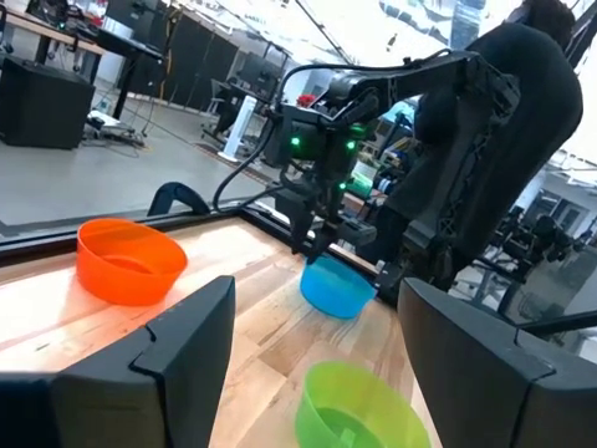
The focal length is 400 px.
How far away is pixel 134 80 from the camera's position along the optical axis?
4.600m

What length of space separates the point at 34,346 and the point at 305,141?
36.8cm

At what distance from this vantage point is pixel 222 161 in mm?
5259

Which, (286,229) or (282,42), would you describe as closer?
(286,229)

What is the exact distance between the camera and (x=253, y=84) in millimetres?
5093

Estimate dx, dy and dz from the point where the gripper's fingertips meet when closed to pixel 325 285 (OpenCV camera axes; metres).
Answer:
(0.033, 0.074, 0.504)

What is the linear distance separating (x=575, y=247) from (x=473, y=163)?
1402mm

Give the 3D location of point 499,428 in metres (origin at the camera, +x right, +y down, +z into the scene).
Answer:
(0.032, 0.033, 0.065)

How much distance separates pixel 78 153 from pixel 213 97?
2.114m

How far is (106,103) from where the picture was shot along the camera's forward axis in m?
4.455

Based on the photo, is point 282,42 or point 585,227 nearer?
point 585,227

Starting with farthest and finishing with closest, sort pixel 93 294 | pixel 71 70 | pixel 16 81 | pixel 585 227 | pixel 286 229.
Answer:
pixel 585 227 → pixel 71 70 → pixel 16 81 → pixel 286 229 → pixel 93 294

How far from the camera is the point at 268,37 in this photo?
4.914 m

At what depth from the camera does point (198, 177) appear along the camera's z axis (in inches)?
176.03

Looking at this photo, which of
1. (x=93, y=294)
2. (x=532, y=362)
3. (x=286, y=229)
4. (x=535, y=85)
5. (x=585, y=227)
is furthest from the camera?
(x=585, y=227)

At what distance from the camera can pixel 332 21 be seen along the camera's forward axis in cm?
486.3

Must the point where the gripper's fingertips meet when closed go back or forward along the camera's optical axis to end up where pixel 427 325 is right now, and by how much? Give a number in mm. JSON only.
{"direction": "back", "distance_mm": 20}

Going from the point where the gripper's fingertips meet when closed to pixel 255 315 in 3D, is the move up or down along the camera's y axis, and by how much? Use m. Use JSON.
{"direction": "down", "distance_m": 0.097}

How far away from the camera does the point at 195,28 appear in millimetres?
4872

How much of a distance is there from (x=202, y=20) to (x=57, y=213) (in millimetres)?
3399

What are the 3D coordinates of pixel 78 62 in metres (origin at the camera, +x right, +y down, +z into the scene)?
(-2.015, -1.478, 3.620)

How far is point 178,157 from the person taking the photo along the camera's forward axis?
485.1 cm

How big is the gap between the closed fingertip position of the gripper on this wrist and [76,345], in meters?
0.307

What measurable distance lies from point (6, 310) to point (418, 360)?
0.366 metres

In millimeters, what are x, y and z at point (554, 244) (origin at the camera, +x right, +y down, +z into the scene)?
(1037, 84, 1651)

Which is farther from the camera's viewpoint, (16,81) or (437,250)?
(16,81)

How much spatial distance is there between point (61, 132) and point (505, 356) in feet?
12.868
